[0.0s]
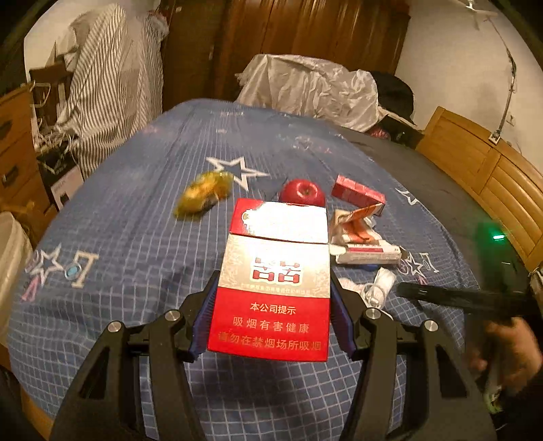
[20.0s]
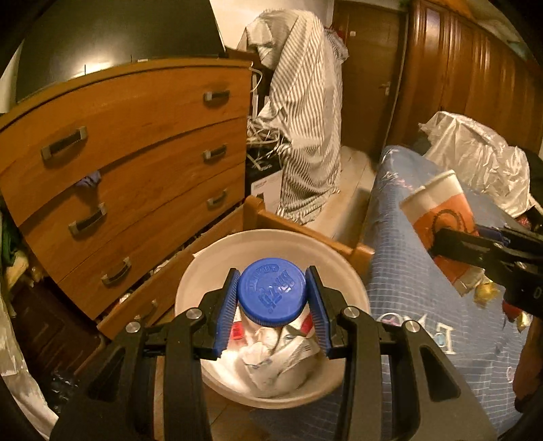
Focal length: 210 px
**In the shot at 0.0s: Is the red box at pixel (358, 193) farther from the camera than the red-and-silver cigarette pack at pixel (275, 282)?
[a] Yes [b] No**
[a] Yes

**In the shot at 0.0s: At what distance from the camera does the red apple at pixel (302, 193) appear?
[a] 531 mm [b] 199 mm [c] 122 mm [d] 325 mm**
[d] 325 mm

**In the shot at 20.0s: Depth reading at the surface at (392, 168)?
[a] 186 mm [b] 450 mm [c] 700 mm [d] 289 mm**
[c] 700 mm

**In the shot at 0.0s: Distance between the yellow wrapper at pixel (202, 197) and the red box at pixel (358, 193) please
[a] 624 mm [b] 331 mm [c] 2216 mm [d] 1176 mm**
[b] 331 mm

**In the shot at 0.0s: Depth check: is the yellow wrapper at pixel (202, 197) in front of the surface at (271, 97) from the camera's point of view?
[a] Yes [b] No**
[a] Yes

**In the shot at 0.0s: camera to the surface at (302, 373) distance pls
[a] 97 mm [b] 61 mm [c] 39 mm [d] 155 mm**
[d] 155 mm

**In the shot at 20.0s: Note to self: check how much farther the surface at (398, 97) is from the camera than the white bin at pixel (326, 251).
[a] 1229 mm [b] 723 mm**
[a] 1229 mm

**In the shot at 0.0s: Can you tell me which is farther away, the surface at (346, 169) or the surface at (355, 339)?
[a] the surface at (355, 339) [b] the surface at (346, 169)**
[b] the surface at (346, 169)

